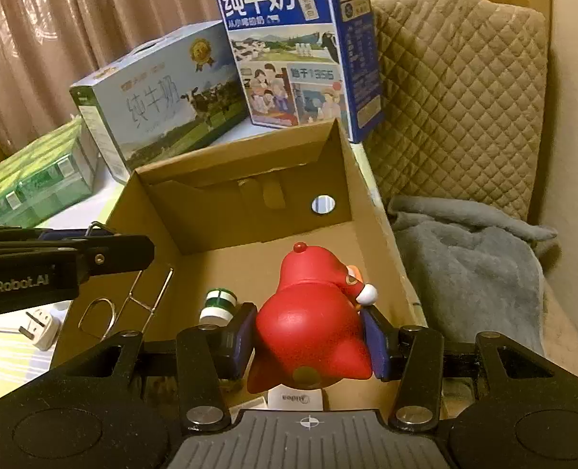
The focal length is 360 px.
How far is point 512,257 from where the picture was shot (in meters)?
0.562

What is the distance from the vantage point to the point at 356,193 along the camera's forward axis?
304 millimetres

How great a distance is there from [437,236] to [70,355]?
60.0cm

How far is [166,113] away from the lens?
536mm

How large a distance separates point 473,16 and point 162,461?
2.243 ft

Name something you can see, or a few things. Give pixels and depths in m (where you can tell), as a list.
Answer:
- beige quilted cushion (458, 97): 0.567 m
- open brown cardboard box (257, 193): 0.365 m
- white plug adapter (40, 326): 0.367 m
- green band (219, 305)
- grey blanket (467, 269): 0.573 m
- wire rack (129, 302)

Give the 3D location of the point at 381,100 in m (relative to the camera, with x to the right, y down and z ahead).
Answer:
(0.148, -0.217, 0.536)

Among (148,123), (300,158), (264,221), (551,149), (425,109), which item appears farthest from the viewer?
(551,149)

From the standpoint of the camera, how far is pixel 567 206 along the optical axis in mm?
625

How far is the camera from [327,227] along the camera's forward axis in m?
0.405

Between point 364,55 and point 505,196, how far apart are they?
457 millimetres

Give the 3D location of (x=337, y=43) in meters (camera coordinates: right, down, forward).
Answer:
(0.061, -0.252, 0.420)

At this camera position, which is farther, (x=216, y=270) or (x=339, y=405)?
(x=216, y=270)

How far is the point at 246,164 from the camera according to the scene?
0.339m

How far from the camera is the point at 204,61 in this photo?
0.553 metres

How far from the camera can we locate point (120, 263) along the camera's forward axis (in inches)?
6.39

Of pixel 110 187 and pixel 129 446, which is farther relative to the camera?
pixel 110 187

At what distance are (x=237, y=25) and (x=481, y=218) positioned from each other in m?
0.582
